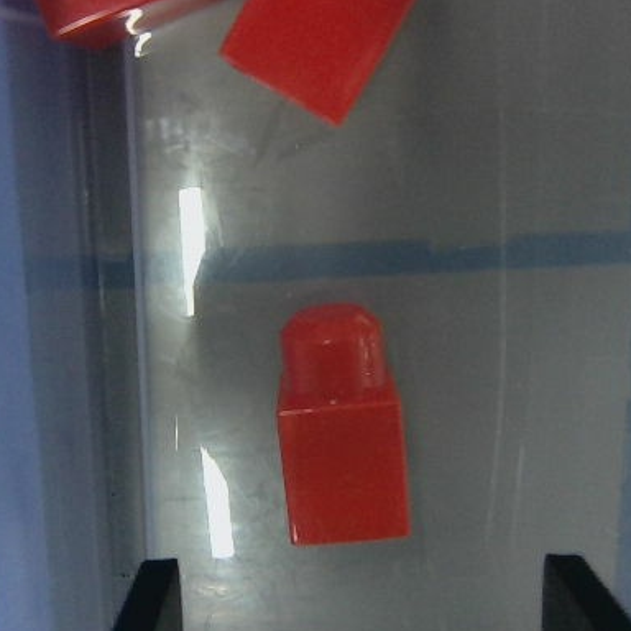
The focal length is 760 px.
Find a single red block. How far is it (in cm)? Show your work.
Location: (344, 429)
Edges: (329, 304), (351, 543)
Apparent size = √((351 - 329)² + (543 - 304)²) = 240 px
Actual size ≈ 6.2 cm
Depth = focal length · actual size / apparent size = 760 · 6.2 / 240 = 19.6 cm
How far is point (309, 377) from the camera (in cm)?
19.2
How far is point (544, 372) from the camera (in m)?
0.226
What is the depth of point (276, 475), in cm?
23.3
